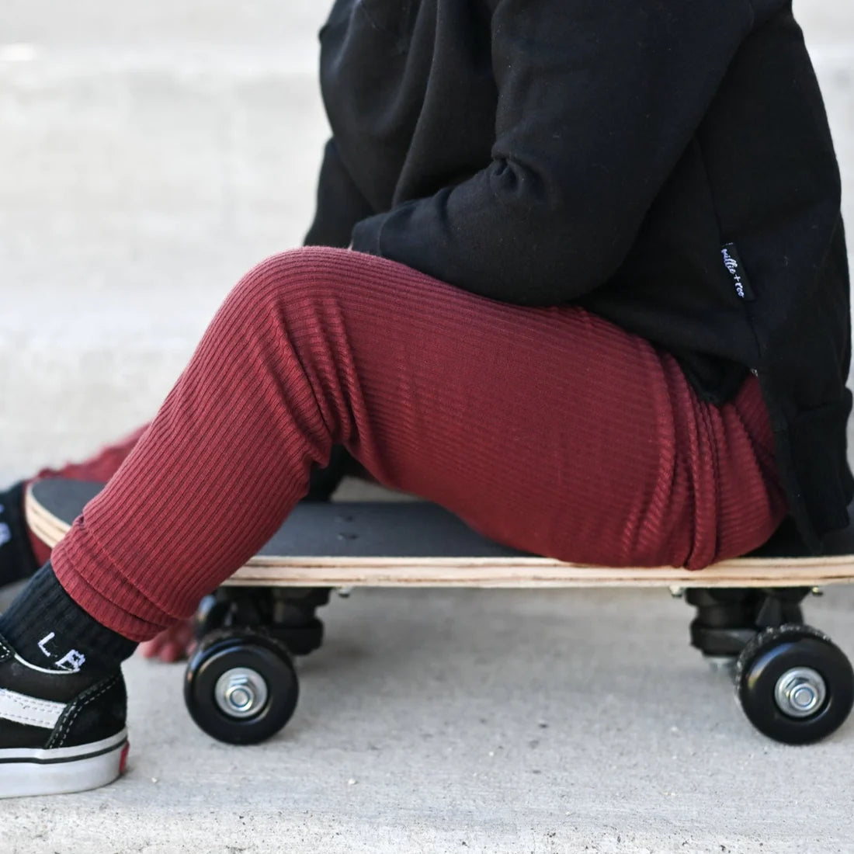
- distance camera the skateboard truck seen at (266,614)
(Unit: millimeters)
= 840
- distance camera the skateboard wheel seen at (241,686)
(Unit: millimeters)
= 773
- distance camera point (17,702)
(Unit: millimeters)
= 707
